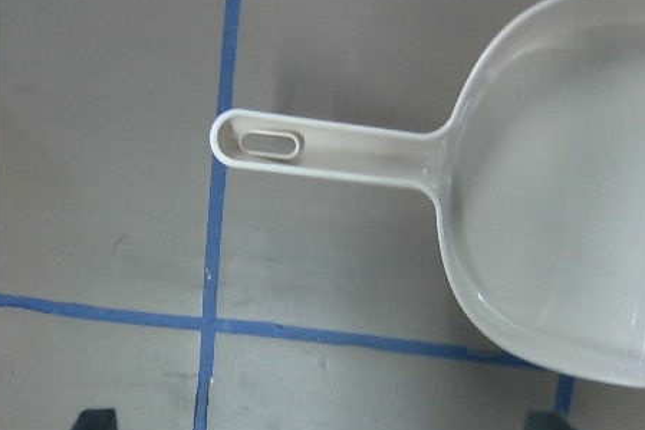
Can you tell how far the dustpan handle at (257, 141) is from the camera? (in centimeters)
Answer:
approx. 43.8 cm
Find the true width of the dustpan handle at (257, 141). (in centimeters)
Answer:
approx. 3.6 cm
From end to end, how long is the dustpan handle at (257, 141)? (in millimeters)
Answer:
approx. 151 mm
